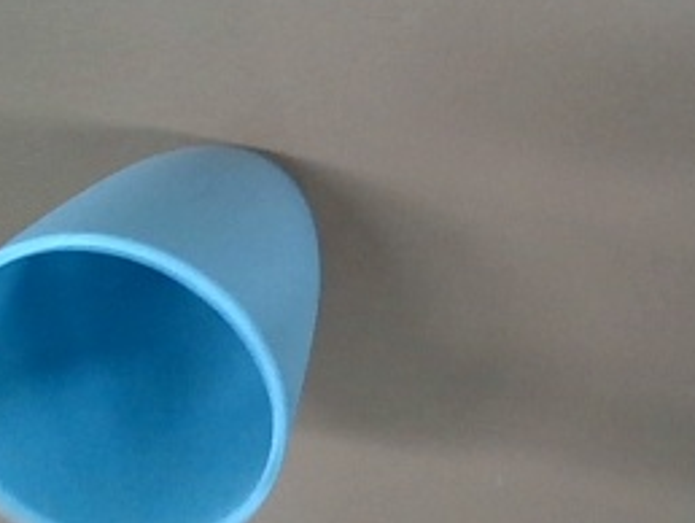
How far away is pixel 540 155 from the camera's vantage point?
0.29 meters

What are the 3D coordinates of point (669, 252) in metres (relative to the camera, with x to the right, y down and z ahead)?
(0.094, -0.003, 0.299)

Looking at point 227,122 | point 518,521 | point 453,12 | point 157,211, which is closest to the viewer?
point 157,211

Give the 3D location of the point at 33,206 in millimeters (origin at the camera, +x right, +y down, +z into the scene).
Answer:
(-95, -16, 324)

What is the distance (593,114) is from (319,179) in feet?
0.26

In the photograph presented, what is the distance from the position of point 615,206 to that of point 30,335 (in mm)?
162

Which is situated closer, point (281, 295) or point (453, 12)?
point (281, 295)

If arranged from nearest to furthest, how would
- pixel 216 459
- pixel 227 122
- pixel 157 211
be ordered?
pixel 157 211 → pixel 216 459 → pixel 227 122

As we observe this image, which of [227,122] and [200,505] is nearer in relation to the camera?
[200,505]

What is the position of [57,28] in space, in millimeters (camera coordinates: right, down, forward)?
(-81, -65, 302)

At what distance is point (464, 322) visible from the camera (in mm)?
317

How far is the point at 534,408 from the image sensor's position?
0.32m

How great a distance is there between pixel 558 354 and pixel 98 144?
151mm

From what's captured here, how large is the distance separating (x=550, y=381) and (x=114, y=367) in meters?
0.13

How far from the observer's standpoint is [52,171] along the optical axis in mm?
319

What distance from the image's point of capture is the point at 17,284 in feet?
0.82

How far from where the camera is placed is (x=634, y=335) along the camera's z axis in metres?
0.31

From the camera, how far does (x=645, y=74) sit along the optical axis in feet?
0.92

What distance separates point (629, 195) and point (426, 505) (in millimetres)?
124

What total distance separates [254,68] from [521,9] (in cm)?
7.6

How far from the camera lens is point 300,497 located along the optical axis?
35.0cm

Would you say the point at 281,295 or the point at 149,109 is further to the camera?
the point at 149,109

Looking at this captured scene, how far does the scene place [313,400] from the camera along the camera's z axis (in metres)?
0.34
